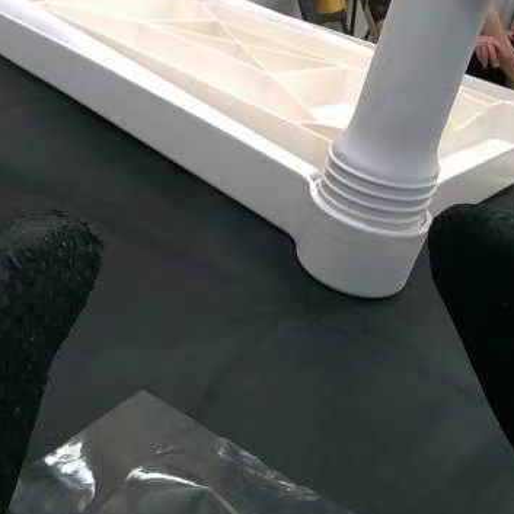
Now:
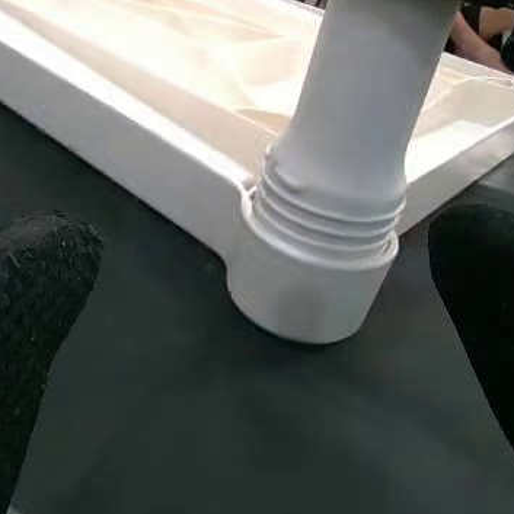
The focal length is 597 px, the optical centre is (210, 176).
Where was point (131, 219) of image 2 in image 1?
[214, 209]
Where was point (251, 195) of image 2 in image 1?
[316, 184]
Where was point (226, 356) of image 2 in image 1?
[298, 314]
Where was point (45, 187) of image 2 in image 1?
[142, 184]
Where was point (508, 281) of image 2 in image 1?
on the gripper
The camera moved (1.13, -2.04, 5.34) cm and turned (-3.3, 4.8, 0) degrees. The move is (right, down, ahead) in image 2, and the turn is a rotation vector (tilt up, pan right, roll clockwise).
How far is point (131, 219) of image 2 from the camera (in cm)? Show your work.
Same point in image 1: (214, 209)
Lens distortion: small
Corrected for the turn = (214, 209) rotated by (3.3, -4.8, 0) degrees = (164, 175)
Disparity in y = 175 - 219 = -44 px
Pixels from centre = 175 - 176 = -1 px
Depth = (focal length × move down - pixels from centre × move ahead) / disparity = (597 × (-2.04) - (-1) × 5.34) / (-44) = (-1217.88 - (-5.34)) / (-44) = -1212.54 / (-44) = 27.6 cm
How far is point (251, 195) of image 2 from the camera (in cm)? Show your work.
Same point in image 1: (316, 184)
Lens distortion: small
Corrected for the turn = (316, 184) rotated by (3.3, -4.8, 0) degrees = (265, 150)
Disparity in y = 150 - 195 = -45 px
Pixels from centre = 150 - 176 = -26 px
Depth = (focal length × move down - pixels from centre × move ahead) / disparity = (597 × (-2.04) - (-26) × 5.34) / (-45) = (-1217.88 - (-138.84)) / (-45) = -1079.04 / (-45) = 24.0 cm
